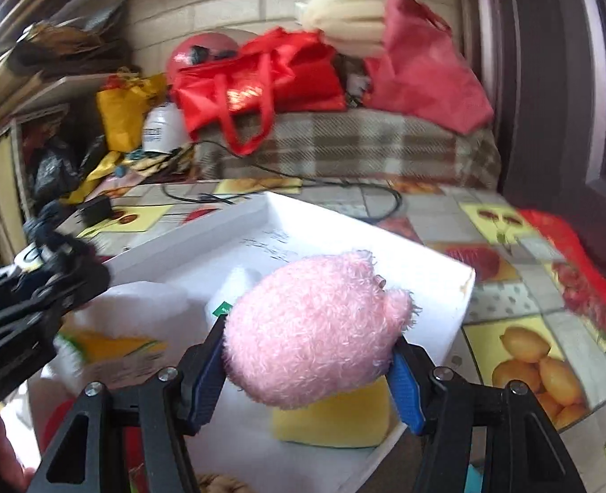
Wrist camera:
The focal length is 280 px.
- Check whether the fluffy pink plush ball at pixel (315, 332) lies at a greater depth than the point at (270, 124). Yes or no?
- No
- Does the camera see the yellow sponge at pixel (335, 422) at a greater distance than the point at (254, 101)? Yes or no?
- No
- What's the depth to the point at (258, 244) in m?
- Around 0.299 meters
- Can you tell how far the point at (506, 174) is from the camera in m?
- Around 0.516 meters
